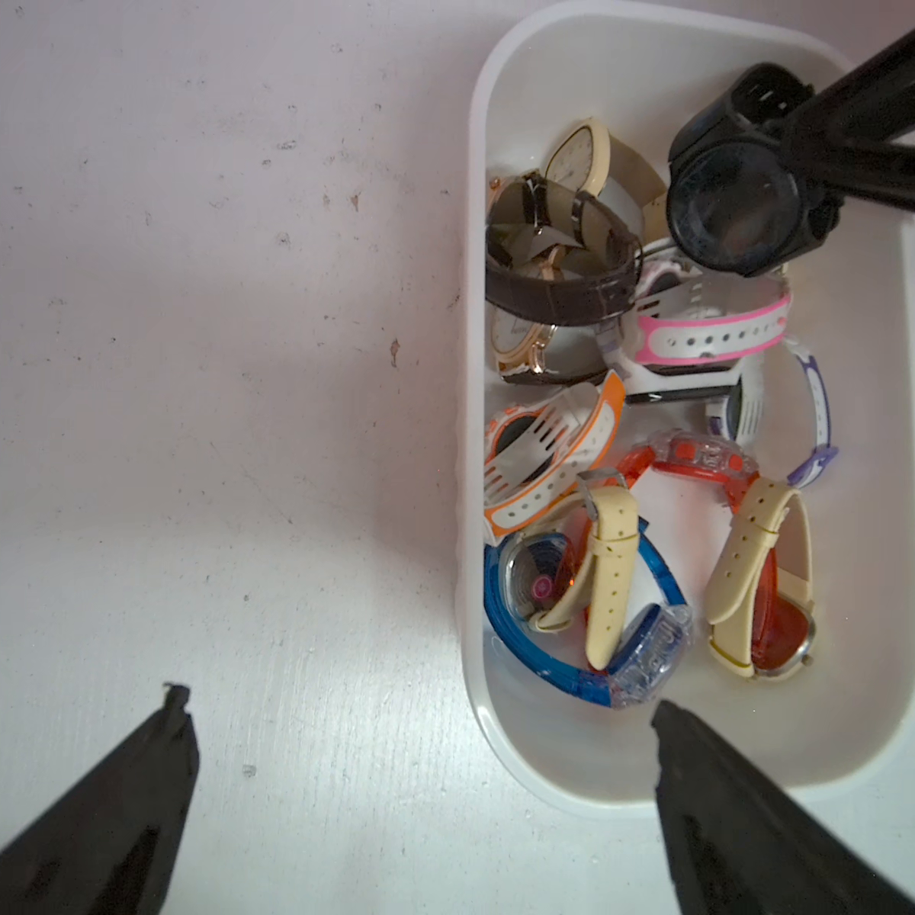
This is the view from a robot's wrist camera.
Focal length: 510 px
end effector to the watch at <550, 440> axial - 11.1 centimetres.
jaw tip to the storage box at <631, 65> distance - 22.2 centimetres.
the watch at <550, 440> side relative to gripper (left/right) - Right.
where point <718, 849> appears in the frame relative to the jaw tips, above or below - Below.
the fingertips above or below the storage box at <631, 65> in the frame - Below.
